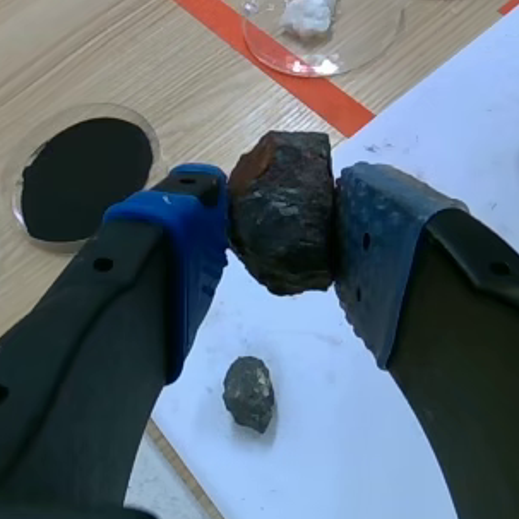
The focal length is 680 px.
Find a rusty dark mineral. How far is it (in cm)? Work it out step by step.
Pixel: (286, 201)
Endpoints: (230, 213), (333, 213)
Span in pixels = 333 - 230 = 103 px
True span ≈ 2.2 cm
Distance from the camera = focal length · true span / span in pixels = 680 · 2.2 / 103 = 14.5 cm
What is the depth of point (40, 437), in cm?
7.3
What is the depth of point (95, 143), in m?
0.364
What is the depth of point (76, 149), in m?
0.365
